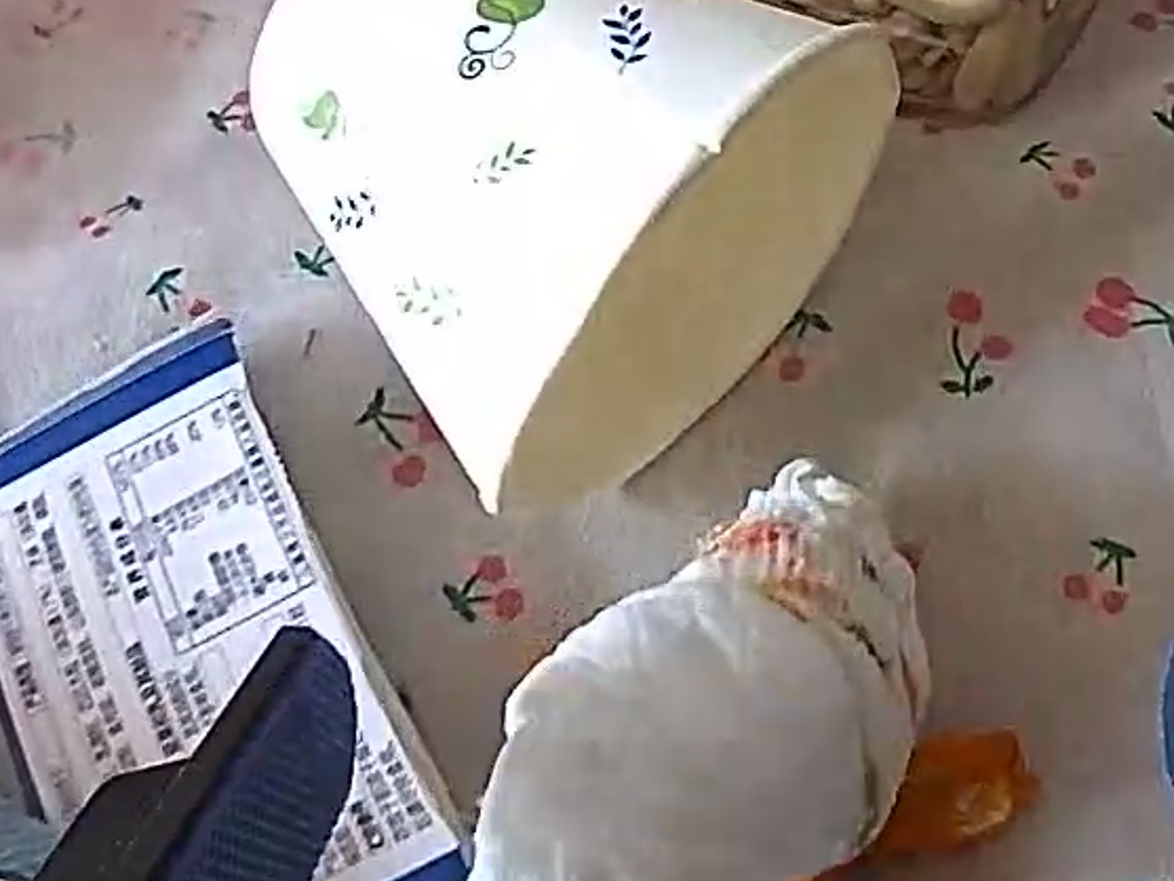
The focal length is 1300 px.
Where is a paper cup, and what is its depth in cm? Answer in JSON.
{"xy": [580, 180], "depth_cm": 16.4}
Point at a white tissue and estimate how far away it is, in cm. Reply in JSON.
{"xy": [709, 740], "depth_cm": 12.3}
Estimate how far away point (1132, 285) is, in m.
0.219
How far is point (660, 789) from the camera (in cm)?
11.8
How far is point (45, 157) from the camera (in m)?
0.238
